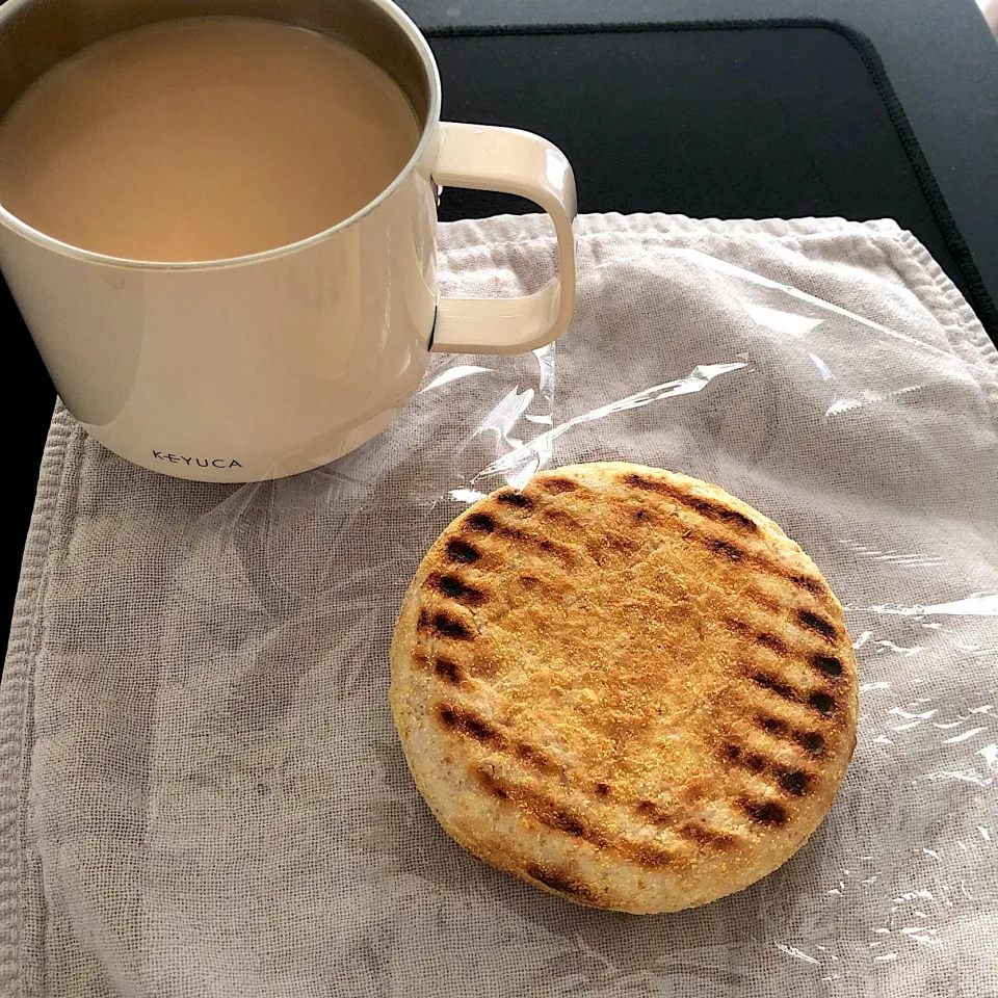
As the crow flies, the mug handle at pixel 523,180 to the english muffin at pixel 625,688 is 102 mm.
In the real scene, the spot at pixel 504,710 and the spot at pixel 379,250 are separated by 92 mm, point to point.
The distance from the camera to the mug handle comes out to 336 mm.
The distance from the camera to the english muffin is 339 mm.
